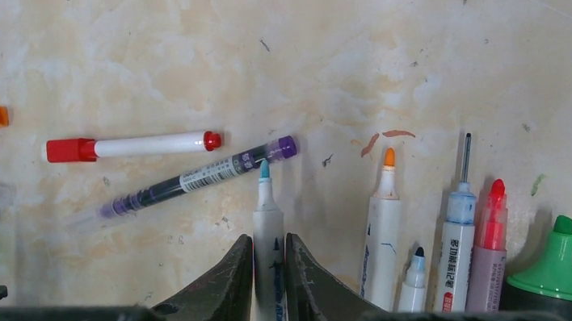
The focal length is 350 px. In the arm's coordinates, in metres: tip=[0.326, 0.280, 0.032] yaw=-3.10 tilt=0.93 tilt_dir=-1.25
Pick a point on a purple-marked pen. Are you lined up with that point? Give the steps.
Purple-marked pen: pixel (94, 217)
Going straight down, the gripper lands at: (282, 237)
Gap right in the image ≈ -0.115 m
Gap up in the image ≈ 0.006 m
Image right, in the arm's axes = (cos(yaw), sin(yaw)) = (cos(-3.10), sin(-3.10)) = (-0.999, -0.042)
Image up, in the arm's axes = (-sin(yaw), cos(yaw)) = (0.042, -0.999)
Move = gap right * image right + gap up * image up = -0.115 * (-0.999, -0.042) + 0.006 * (0.042, -0.999) = (0.115, -0.001) m
Target = tip + move = (0.326, 0.280) + (0.115, -0.001) = (0.441, 0.279) m
Distance to move = sqrt(0.115^2 + (-0.001)^2) = 0.115 m
Lined up (within 0.02 m)? 0.115 >= 0.02, so no
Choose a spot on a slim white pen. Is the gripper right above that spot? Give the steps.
Slim white pen: pixel (268, 217)
Going straight down, the gripper lands at: (282, 237)
Gap right in the image ≈ 0.004 m
Gap up in the image ≈ 0.011 m
Image right, in the arm's axes = (cos(yaw), sin(yaw)) = (cos(-3.10), sin(-3.10)) = (-0.999, -0.042)
Image up, in the arm's axes = (-sin(yaw), cos(yaw)) = (0.042, -0.999)
Move = gap right * image right + gap up * image up = 0.004 * (-0.999, -0.042) + 0.011 * (0.042, -0.999) = (-0.004, -0.011) m
Target = tip + move = (0.326, 0.280) + (-0.004, -0.011) = (0.322, 0.269) m
Distance to move = sqrt((-0.004)^2 + (-0.011)^2) = 0.012 m
Lined up (within 0.02 m)? 0.012 < 0.02, so yes
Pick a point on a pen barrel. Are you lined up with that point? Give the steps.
Pen barrel: pixel (487, 265)
Going straight down, the gripper lands at: (282, 237)
Gap right in the image ≈ 0.083 m
Gap up in the image ≈ -0.006 m
Image right, in the arm's axes = (cos(yaw), sin(yaw)) = (cos(-3.10), sin(-3.10)) = (-0.999, -0.042)
Image up, in the arm's axes = (-sin(yaw), cos(yaw)) = (0.042, -0.999)
Move = gap right * image right + gap up * image up = 0.083 * (-0.999, -0.042) + (-0.006) * (0.042, -0.999) = (-0.083, 0.003) m
Target = tip + move = (0.326, 0.280) + (-0.083, 0.003) = (0.243, 0.283) m
Distance to move = sqrt((-0.083)^2 + 0.003^2) = 0.083 m
Lined up (within 0.02 m)? 0.083 >= 0.02, so no
